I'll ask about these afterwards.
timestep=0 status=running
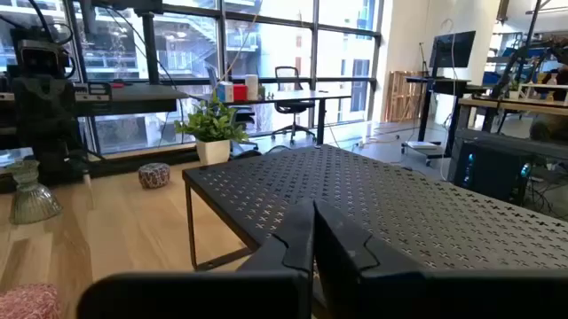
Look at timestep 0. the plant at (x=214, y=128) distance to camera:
70.2cm.
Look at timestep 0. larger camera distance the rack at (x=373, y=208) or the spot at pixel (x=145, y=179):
The spot at pixel (x=145, y=179).
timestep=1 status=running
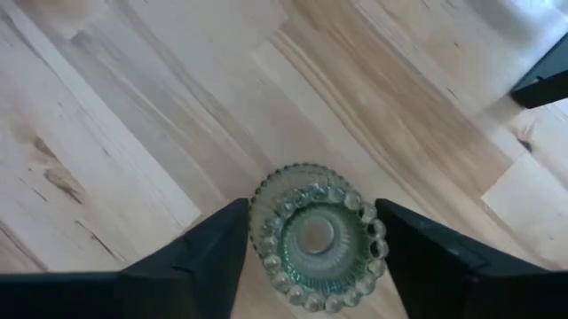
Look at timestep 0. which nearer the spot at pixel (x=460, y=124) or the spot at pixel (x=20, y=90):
The spot at pixel (x=20, y=90).
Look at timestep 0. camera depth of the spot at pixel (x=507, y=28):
416.4cm.
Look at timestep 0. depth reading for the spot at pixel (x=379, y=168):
34.6cm.
